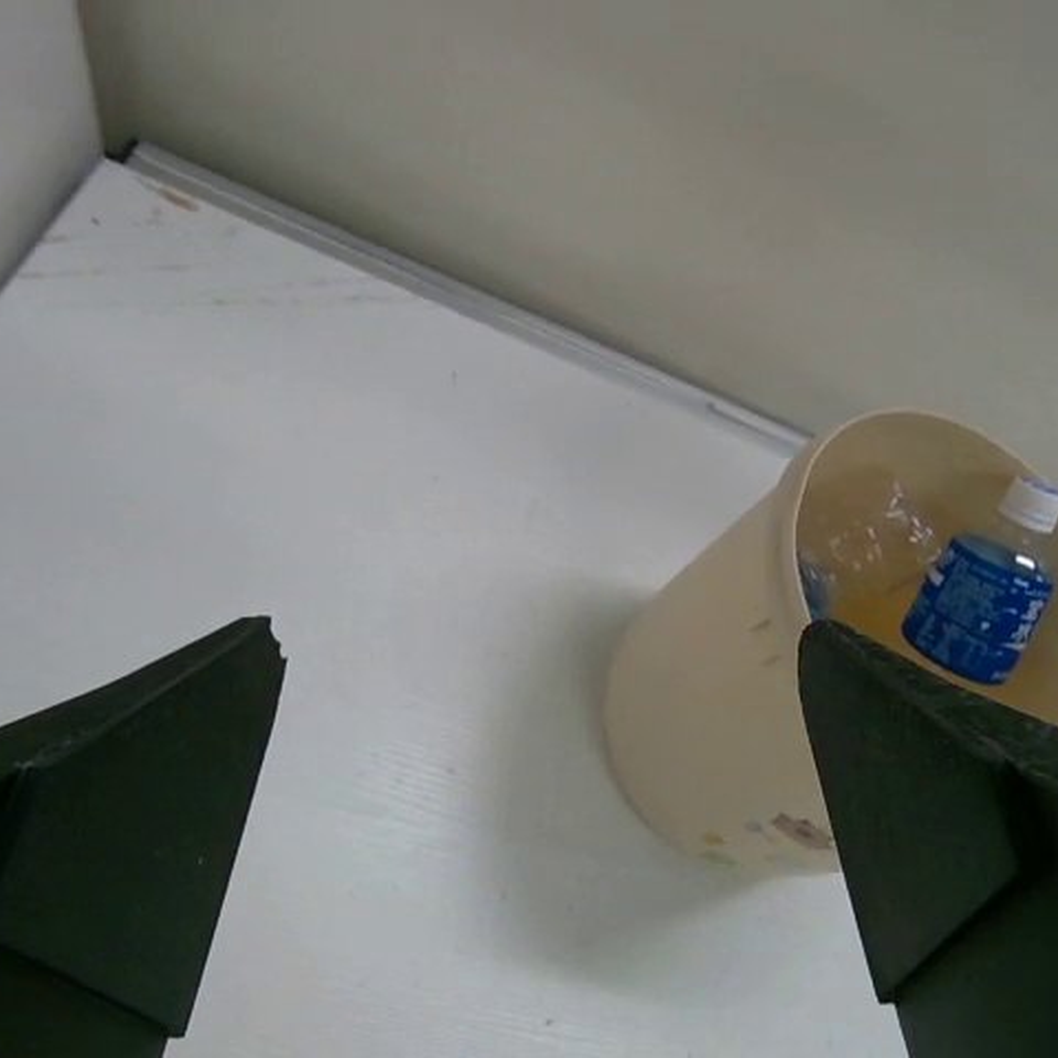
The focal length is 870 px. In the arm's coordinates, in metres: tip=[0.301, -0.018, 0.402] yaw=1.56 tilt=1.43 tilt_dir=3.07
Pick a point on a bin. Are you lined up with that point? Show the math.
Bin: at (708, 748)
Spot straight below the gripper: (273, 906)
Offset right in the picture ≈ 0.199 m
Offset up in the picture ≈ 0.074 m
Picture right, in the arm's axes = (cos(yaw), sin(yaw)) = (cos(1.56), sin(1.56)) = (0.011, 1.000)
Picture up, in the arm's axes = (-sin(yaw), cos(yaw)) = (-1.000, 0.011)
Move = offset right × picture right + offset up × picture up = 0.199 × (0.011, 1.000) + 0.074 × (-1.000, 0.011) = (-0.072, 0.200) m
New position = tip + move = (0.301, -0.018) + (-0.072, 0.200) = (0.229, 0.182) m
Distance to move = √((-0.072)² + 0.200²) = 0.213 m
Lined up (within 0.02 m)? 0.213 ≥ 0.02, so no
